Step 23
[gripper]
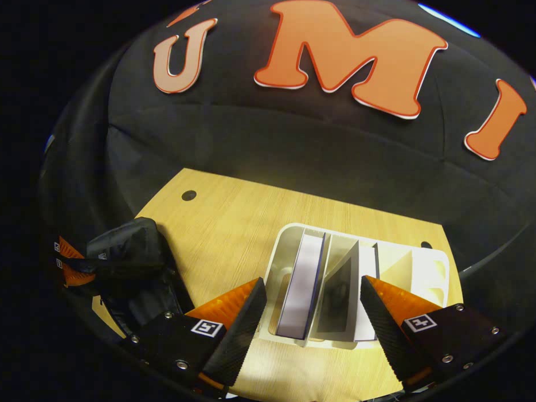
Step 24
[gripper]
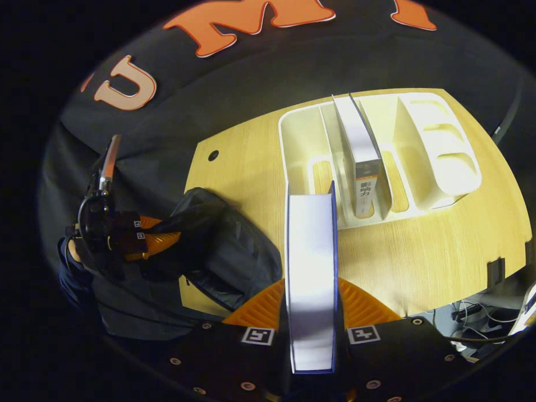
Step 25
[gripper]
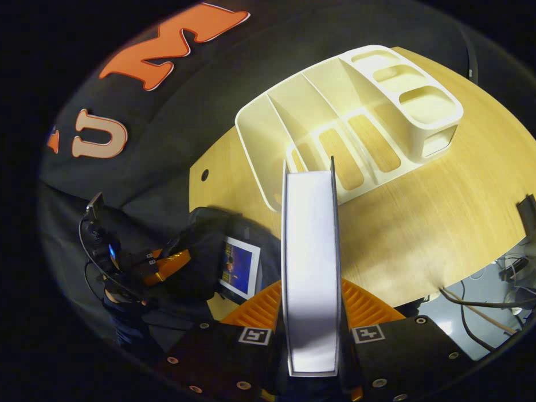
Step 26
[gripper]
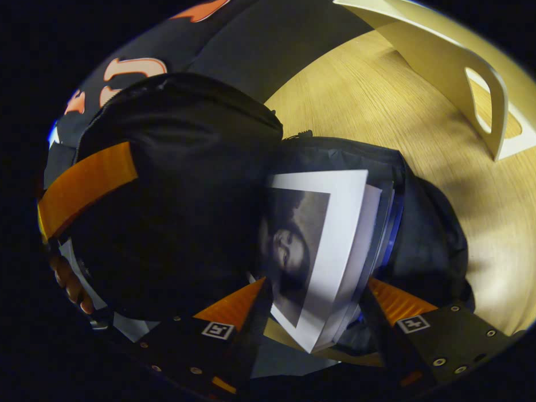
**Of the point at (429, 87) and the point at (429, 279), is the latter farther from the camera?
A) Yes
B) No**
B

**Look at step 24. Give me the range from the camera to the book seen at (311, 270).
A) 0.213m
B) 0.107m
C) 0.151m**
B

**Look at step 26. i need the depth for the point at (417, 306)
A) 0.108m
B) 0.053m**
B

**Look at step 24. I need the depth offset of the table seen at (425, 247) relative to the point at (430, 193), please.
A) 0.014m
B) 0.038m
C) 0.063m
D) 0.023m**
B

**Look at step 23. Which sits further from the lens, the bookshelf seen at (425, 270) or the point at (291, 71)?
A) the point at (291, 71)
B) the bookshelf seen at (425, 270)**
A

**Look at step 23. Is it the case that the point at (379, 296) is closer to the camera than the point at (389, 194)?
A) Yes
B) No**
A

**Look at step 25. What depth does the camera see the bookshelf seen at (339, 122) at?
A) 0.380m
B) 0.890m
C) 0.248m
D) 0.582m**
A

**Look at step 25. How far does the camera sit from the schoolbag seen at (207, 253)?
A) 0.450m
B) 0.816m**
A

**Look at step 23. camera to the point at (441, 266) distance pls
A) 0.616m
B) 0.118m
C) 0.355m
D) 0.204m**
D

